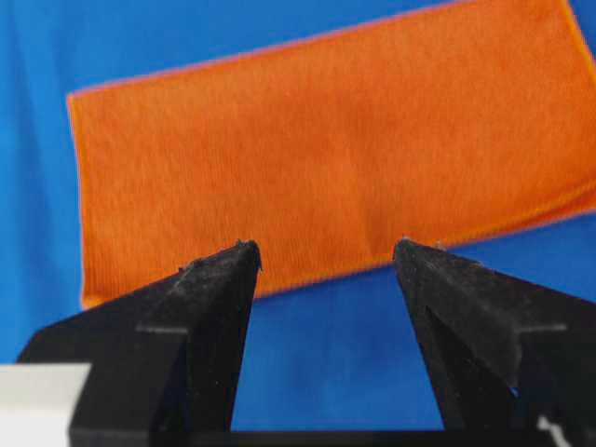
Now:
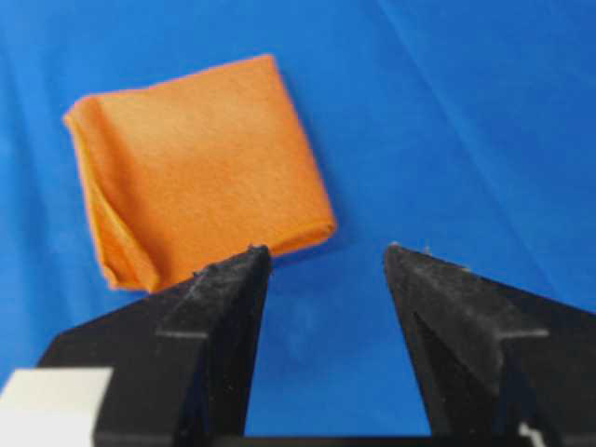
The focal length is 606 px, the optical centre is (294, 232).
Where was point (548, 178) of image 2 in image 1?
out of view
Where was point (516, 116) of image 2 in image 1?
out of view
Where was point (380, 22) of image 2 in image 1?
out of view
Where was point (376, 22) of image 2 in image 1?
out of view
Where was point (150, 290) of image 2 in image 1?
hidden
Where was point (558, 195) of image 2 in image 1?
out of view
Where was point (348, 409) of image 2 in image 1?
out of view
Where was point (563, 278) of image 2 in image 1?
out of view
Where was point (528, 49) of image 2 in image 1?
out of view
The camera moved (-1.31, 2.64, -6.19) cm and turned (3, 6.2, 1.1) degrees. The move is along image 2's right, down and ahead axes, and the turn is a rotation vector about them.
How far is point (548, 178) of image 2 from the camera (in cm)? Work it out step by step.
Same point in image 1: out of view, so can't triangulate
Depth by eye ≈ 38.1 cm
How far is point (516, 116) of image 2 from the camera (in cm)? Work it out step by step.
Same point in image 1: out of view, so can't triangulate
Depth by eye ≈ 40.4 cm
